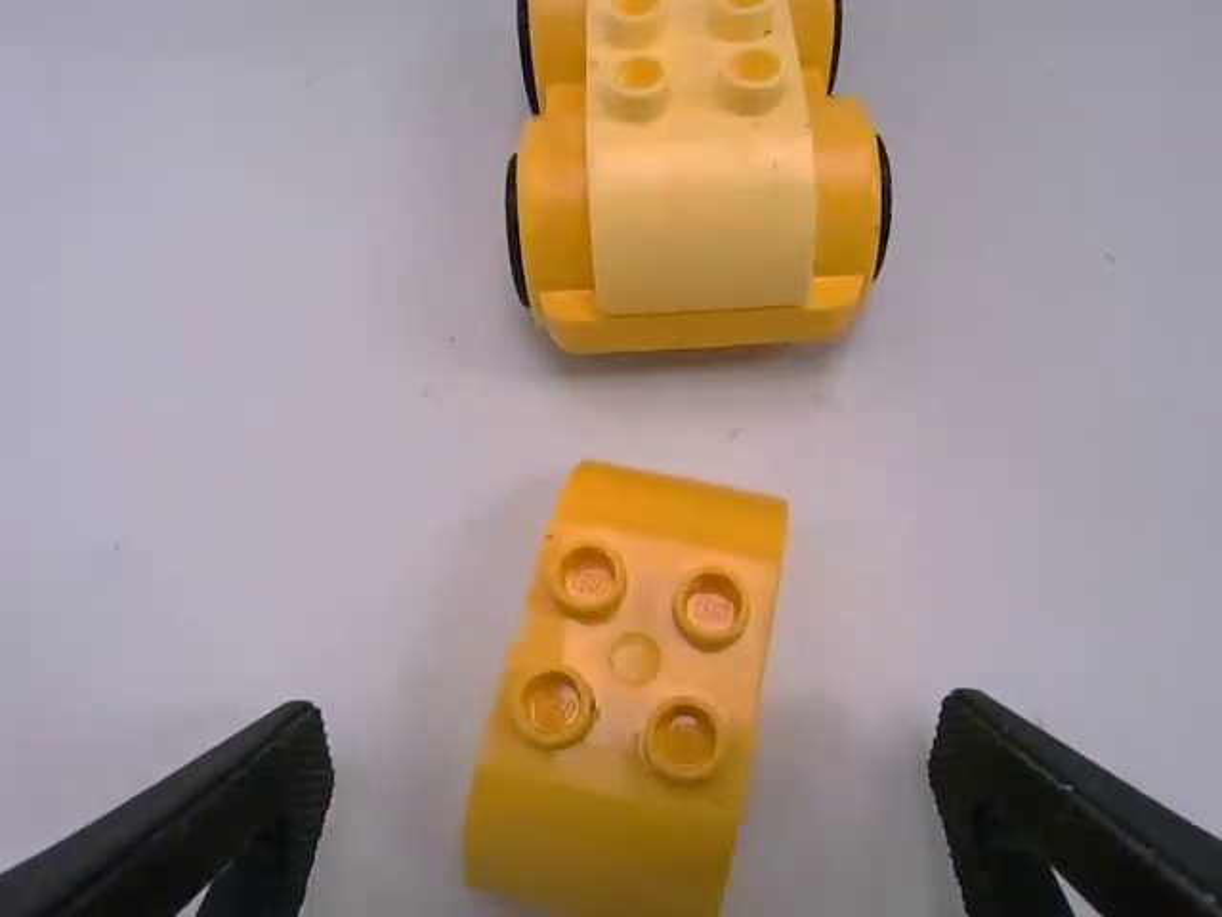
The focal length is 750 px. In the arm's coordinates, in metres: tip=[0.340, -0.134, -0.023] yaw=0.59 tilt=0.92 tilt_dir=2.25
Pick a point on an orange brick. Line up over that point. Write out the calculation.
Orange brick: at (631, 658)
Spot straight below the gripper: (631, 736)
Offset right in the picture ≈ 0.001 m
Offset up in the picture ≈ 0.009 m
Picture right, in the arm's axes = (cos(yaw), sin(yaw)) = (cos(0.59), sin(0.59)) = (0.831, 0.556)
Picture up, in the arm's axes = (-sin(yaw), cos(yaw)) = (-0.556, 0.831)
Move = offset right · picture right + offset up · picture up = 0.001 · (0.831, 0.556) + 0.009 · (-0.556, 0.831) = (-0.004, 0.008) m
Goal = tip + move = (0.340, -0.134) + (-0.004, 0.008) = (0.336, -0.126) m
Length of the move = √((-0.004)² + 0.008²) = 0.009 m
Lined up before moving (within 0.02 m)? 0.009 < 0.02, so yes
